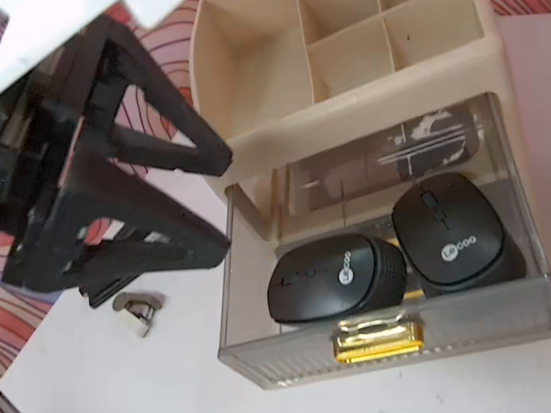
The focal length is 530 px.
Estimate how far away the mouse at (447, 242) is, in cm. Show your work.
True size ≈ 5.9 cm
Edge pixels: (410, 265), (496, 213)
Size in the image = √((496 - 410)² + (265 - 213)²) = 100 px
Distance from the camera = focal length · true size / size in the image = 530 · 5.9 / 100 = 31.3 cm
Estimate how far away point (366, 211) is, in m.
0.41
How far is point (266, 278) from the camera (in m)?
0.39
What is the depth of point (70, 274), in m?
0.24
